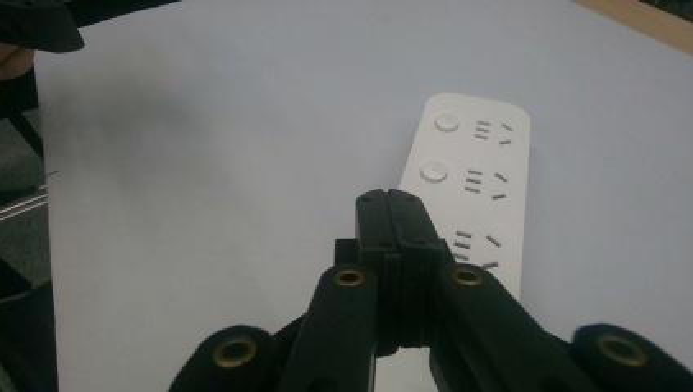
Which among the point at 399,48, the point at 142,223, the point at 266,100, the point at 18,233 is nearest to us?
the point at 142,223

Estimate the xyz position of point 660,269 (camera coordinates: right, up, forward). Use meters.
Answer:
(0.176, -0.041, 0.199)

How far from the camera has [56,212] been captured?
0.769 feet

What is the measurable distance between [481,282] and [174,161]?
0.248 m

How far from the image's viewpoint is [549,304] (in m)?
0.189

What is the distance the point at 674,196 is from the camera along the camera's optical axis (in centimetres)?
22.8

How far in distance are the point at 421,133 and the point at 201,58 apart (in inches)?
9.27

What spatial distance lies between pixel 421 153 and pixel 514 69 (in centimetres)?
16.7

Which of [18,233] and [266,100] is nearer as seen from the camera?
[266,100]

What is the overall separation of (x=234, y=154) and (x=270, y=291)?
11.2cm

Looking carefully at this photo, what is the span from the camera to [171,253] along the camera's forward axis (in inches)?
8.42

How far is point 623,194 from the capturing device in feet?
0.754

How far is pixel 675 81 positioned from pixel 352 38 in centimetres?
27.9

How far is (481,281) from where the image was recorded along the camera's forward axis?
6.6cm

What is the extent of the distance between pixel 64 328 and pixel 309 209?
5.79 inches

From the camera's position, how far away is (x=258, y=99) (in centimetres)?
29.9

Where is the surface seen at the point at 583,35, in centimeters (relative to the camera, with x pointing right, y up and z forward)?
(22.8, 15.5, 34.1)

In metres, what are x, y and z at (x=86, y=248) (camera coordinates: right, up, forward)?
(-0.160, -0.032, 0.218)

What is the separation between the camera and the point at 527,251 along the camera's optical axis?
20.8 centimetres

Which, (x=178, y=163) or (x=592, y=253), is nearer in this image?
(x=592, y=253)

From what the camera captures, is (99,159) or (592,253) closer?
(592,253)

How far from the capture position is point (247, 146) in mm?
265

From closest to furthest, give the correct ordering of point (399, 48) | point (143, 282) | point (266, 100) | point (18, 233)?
point (143, 282) < point (266, 100) < point (399, 48) < point (18, 233)
